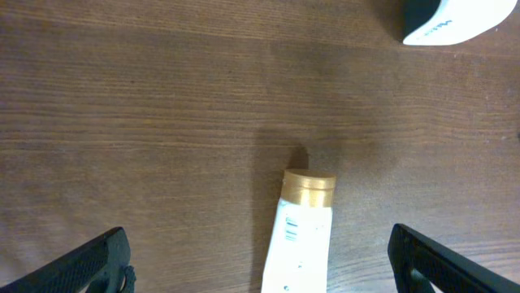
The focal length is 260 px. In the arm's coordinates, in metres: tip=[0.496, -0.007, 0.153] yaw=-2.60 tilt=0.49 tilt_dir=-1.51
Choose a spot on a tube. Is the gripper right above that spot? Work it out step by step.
Tube: at (295, 269)
Where the gripper would land: (219, 178)
Offset right in the image ≈ 0.066 m
Offset up in the image ≈ -0.081 m
Image right, in the arm's axes = (cos(yaw), sin(yaw)) = (cos(-2.60), sin(-2.60)) = (-0.857, -0.516)
Image up, in the arm's axes = (-sin(yaw), cos(yaw)) = (0.516, -0.857)
Move = offset right × image right + offset up × image up = 0.066 × (-0.857, -0.516) + (-0.081) × (0.516, -0.857) = (-0.098, 0.035) m
Goal = tip + move = (0.496, -0.007) + (-0.098, 0.035) = (0.398, 0.028) m
Distance to move = √((-0.098)² + 0.035²) = 0.104 m
Lined up (within 0.02 m)? 0.104 ≥ 0.02, so no
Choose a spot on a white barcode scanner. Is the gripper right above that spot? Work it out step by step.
White barcode scanner: at (443, 21)
Where the gripper would land: (219, 178)
Offset right in the image ≈ 0.205 m
Offset up in the image ≈ 0.151 m
Image right, in the arm's axes = (cos(yaw), sin(yaw)) = (cos(-2.60), sin(-2.60)) = (-0.857, -0.516)
Image up, in the arm's axes = (-sin(yaw), cos(yaw)) = (0.516, -0.857)
Move = offset right × image right + offset up × image up = 0.205 × (-0.857, -0.516) + 0.151 × (0.516, -0.857) = (-0.098, -0.235) m
Goal = tip + move = (0.496, -0.007) + (-0.098, -0.235) = (0.398, -0.242) m
Distance to move = √((-0.098)² + (-0.235)²) = 0.255 m
Lined up (within 0.02 m)? 0.255 ≥ 0.02, so no
